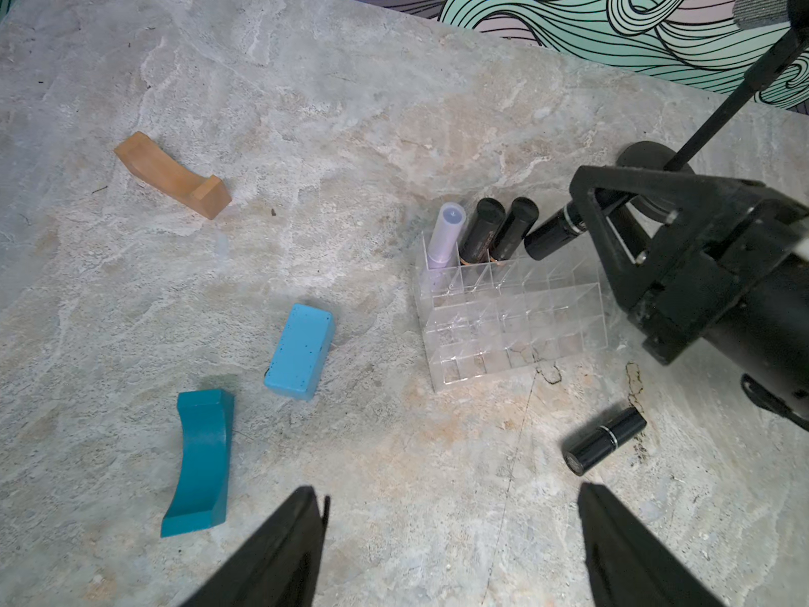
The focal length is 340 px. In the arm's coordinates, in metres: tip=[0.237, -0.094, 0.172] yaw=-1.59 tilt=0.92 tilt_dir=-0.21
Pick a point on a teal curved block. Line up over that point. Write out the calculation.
Teal curved block: at (199, 504)
Going straight down, the gripper lands at: (396, 487)
Error right in the image ≈ -0.115 m
Error up in the image ≈ -0.006 m
Image right, in the arm's axes = (cos(yaw), sin(yaw)) = (cos(-1.59), sin(-1.59)) = (-0.019, -1.000)
Image up, in the arm's axes = (-sin(yaw), cos(yaw)) = (1.000, -0.019)
Move = error right × image right + error up × image up = -0.115 × (-0.019, -1.000) + (-0.006) × (1.000, -0.019) = (-0.004, 0.115) m
Goal = tip + move = (0.237, -0.094) + (-0.004, 0.115) = (0.233, 0.021) m
Distance to move = √((-0.004)² + 0.115²) = 0.115 m
Lined up to begin with (within 0.02 m)? 0.115 ≥ 0.02, so no
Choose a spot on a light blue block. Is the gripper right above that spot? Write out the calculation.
Light blue block: at (293, 374)
Going straight down, the gripper lands at: (396, 487)
Error right in the image ≈ -0.075 m
Error up in the image ≈ 0.066 m
Image right, in the arm's axes = (cos(yaw), sin(yaw)) = (cos(-1.59), sin(-1.59)) = (-0.019, -1.000)
Image up, in the arm's axes = (-sin(yaw), cos(yaw)) = (1.000, -0.019)
Move = error right × image right + error up × image up = -0.075 × (-0.019, -1.000) + 0.066 × (1.000, -0.019) = (0.067, 0.074) m
Goal = tip + move = (0.237, -0.094) + (0.067, 0.074) = (0.304, -0.020) m
Distance to move = √(0.067² + 0.074²) = 0.100 m
Lined up (within 0.02 m)? 0.100 ≥ 0.02, so no
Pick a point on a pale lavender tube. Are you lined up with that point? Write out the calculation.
Pale lavender tube: at (452, 216)
Going straight down, the gripper lands at: (396, 487)
Error right in the image ≈ 0.017 m
Error up in the image ≈ 0.146 m
Image right, in the arm's axes = (cos(yaw), sin(yaw)) = (cos(-1.59), sin(-1.59)) = (-0.019, -1.000)
Image up, in the arm's axes = (-sin(yaw), cos(yaw)) = (1.000, -0.019)
Move = error right × image right + error up × image up = 0.017 × (-0.019, -1.000) + 0.146 × (1.000, -0.019) = (0.146, -0.020) m
Goal = tip + move = (0.237, -0.094) + (0.146, -0.020) = (0.383, -0.114) m
Distance to move = √(0.146² + (-0.020)²) = 0.147 m
Lined up (within 0.02 m)? 0.147 ≥ 0.02, so no
